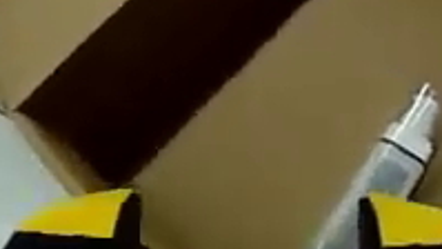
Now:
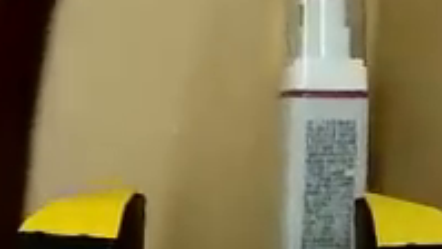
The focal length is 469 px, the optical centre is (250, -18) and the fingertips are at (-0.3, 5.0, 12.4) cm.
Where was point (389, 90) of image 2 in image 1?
[441, 176]
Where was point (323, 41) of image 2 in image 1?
[415, 122]
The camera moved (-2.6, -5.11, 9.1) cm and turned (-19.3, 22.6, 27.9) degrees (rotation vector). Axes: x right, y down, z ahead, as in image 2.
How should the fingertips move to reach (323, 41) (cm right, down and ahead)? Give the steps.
Match in image 1: (415, 122)
Lens distortion: significant, but it mostly cancels in the depth
With the camera's turn undone = (415, 122) rotated by (19.3, -22.6, -27.9) degrees = (233, -82)
Shift in y = -82 − 41 = -123 px
Pixels from centre = -82 − (-18) = -64 px
Depth = (focal length × move down − pixels from centre × move ahead) ÷ shift = (469 × (-5.11) − (-64) × 9.1) ÷ (-123) = (-2396.59 − (-582.4)) ÷ (-123) = -1814.19 ÷ (-123) = 14.7 cm
Right of the camera = (x − centre x) × depth ÷ focal length = (323 − 250) × 14.7 ÷ 469 = 2.3 cm
Down from the camera = (y − centre y) × depth ÷ focal length = (41 − (-18)) × 14.7 ÷ 469 = 1.8 cm
Offset = (right, down, depth) − fingertips = (2.3, 1.8, 14.7) − (-0.3, 5.0, 12.4) = (2.6, -3.2, 2.3) cm
Is that point where the fingertips would close? no
